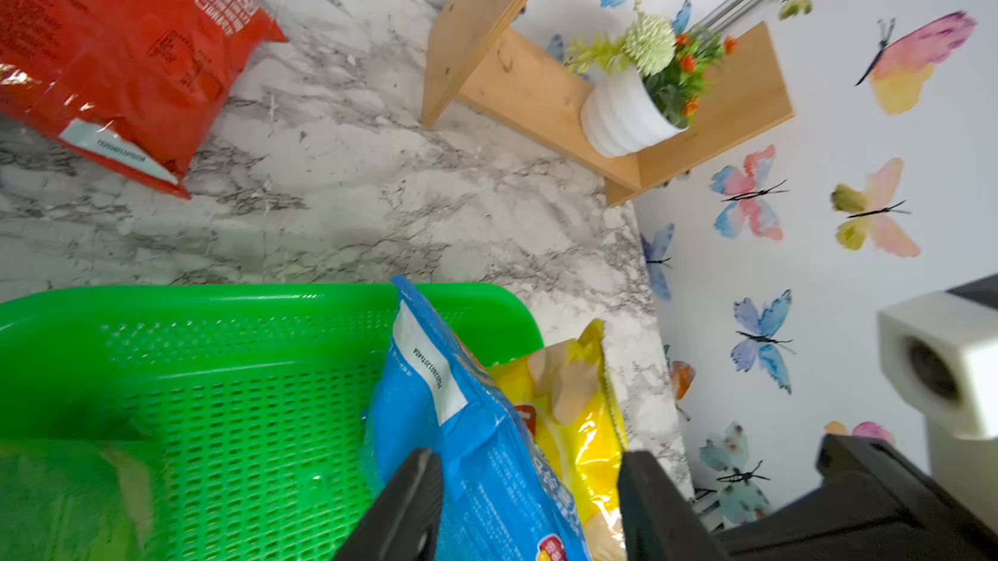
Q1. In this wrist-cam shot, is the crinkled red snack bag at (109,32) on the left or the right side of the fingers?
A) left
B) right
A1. A

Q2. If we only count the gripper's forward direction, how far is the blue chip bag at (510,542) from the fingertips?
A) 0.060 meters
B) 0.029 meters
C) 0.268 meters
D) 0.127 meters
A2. B

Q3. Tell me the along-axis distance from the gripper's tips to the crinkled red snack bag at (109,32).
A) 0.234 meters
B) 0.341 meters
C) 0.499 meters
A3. A

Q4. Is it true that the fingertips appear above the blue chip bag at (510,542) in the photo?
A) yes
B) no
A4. A

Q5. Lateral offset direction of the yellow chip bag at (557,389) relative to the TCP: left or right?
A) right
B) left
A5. A

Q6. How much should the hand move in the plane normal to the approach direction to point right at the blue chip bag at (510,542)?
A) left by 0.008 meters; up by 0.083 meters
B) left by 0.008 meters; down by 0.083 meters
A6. B

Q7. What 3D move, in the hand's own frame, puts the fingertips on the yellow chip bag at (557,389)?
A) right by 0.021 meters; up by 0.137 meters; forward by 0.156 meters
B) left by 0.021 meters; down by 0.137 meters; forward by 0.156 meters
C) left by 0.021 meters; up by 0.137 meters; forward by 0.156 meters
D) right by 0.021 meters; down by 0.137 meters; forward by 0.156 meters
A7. D

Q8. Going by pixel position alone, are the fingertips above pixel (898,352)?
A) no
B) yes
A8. A

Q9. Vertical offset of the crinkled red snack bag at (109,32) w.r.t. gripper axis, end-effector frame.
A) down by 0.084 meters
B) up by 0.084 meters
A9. B

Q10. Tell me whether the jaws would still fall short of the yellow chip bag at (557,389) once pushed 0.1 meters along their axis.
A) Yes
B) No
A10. A

